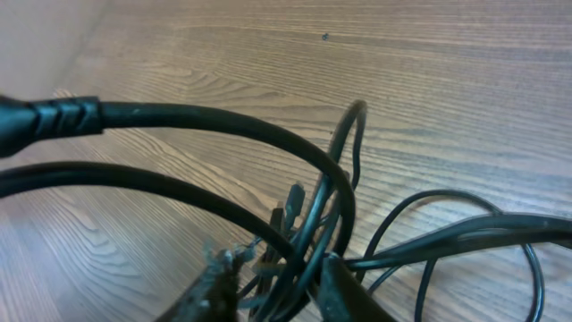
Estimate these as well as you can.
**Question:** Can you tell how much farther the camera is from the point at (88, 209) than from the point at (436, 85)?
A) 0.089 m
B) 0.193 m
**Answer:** B) 0.193 m

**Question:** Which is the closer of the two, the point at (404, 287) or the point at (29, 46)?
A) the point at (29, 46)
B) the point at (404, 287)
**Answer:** B) the point at (404, 287)

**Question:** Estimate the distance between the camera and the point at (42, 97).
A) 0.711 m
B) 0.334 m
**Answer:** A) 0.711 m

